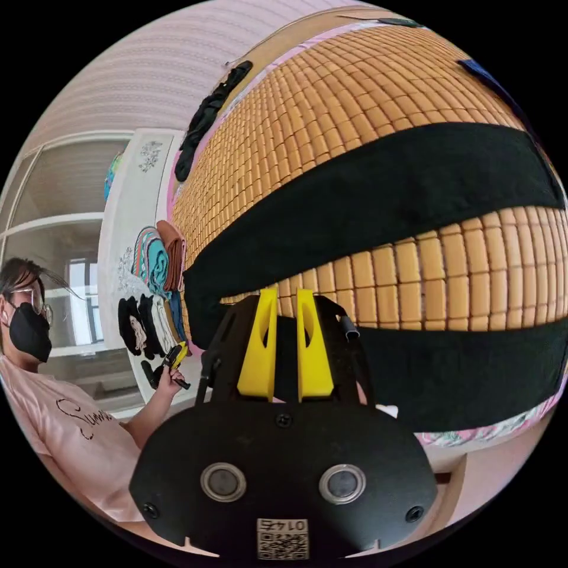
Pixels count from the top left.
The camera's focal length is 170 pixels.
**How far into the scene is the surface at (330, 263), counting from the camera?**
185 mm.

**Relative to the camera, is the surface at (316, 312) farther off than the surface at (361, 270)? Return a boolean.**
False

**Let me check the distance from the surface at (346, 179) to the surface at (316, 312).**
151 mm.

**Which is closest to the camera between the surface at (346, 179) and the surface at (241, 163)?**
The surface at (346, 179).

